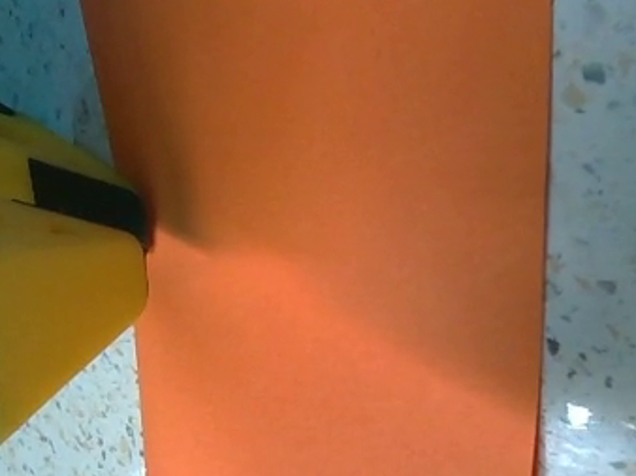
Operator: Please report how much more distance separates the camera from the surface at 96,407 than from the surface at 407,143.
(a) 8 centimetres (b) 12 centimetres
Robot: a
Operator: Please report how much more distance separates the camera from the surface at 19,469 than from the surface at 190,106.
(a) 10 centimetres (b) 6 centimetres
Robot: a
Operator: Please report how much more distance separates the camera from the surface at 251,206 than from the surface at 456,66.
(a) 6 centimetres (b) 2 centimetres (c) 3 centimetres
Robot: c
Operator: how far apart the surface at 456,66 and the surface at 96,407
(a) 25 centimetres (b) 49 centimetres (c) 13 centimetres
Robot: c
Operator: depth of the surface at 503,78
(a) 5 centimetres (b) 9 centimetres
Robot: b
